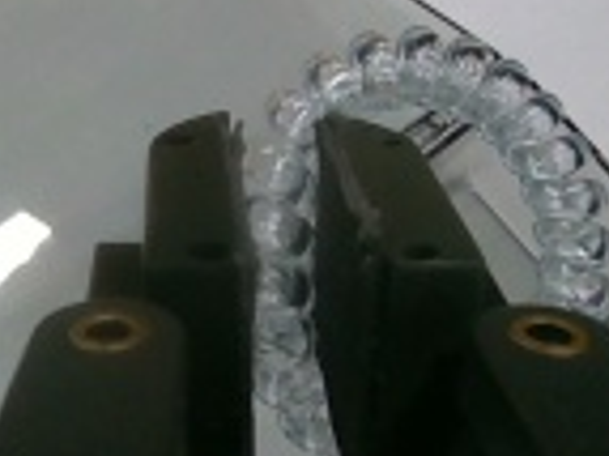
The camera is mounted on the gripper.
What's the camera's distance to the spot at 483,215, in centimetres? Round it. 26 cm
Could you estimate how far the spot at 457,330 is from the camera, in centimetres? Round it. 9 cm
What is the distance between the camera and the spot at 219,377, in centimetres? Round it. 9 cm
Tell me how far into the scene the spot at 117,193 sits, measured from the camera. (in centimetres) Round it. 23 cm
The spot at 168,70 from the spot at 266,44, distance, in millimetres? 30 mm
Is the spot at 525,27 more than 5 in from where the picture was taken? yes
